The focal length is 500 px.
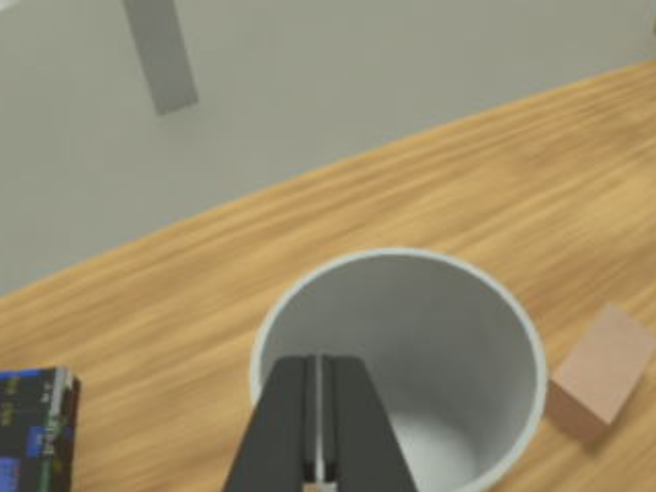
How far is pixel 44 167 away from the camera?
5.081 feet

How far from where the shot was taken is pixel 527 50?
1862 millimetres

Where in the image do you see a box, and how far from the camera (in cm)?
(5, 456), 20.1 cm

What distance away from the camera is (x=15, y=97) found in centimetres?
197.7

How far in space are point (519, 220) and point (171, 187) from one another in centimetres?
124.7

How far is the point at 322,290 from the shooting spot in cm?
17.3

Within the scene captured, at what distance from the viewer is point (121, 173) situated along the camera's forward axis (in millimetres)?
1473

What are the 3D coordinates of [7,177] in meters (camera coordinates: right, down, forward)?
(-1.169, -0.252, 1.537)

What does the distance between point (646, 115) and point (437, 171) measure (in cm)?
23.7

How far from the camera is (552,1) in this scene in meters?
2.27

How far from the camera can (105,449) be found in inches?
8.92

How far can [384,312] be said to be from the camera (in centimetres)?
19.7

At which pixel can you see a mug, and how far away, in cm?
[425, 374], 22.8 cm

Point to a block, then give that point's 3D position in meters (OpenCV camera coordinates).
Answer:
(599, 374), at (0.129, 0.060, 0.206)

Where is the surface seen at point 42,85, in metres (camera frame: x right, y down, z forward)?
(-1.366, -0.774, 2.018)
